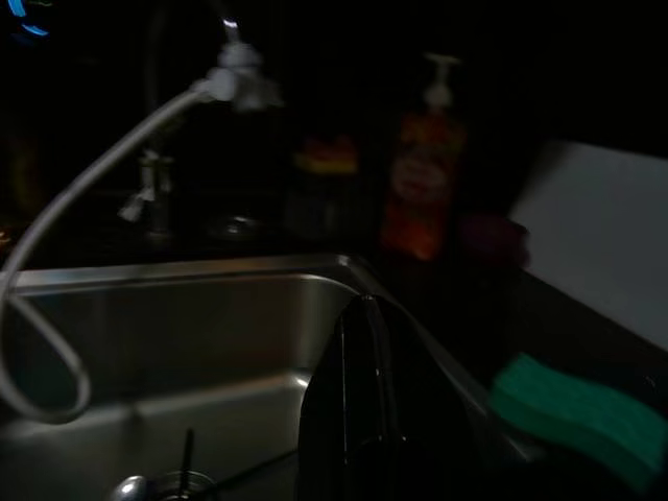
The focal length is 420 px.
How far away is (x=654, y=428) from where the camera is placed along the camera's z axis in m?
0.306

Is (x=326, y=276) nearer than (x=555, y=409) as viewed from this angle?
No

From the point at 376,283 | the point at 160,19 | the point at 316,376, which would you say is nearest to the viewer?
the point at 316,376

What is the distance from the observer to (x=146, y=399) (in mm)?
569

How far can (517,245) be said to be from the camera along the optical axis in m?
0.573

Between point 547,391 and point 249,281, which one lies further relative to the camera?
point 249,281

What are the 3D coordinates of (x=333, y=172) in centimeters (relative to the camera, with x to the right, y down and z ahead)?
(0.1, -10.2, 61.1)

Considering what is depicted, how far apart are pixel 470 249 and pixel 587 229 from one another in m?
0.152

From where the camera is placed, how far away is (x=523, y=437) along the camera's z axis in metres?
0.338

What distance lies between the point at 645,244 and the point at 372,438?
0.564 meters

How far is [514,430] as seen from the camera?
1.137 feet

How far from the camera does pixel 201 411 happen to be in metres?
0.579

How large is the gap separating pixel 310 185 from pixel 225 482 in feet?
1.312

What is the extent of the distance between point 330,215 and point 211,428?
0.339m

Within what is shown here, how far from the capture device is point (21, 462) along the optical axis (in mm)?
481

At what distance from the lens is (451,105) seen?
575 mm

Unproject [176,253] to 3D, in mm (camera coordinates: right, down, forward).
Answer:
(-207, 13, 557)

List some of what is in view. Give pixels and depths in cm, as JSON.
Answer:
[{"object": "green sponge", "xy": [575, 416], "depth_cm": 30.9}]
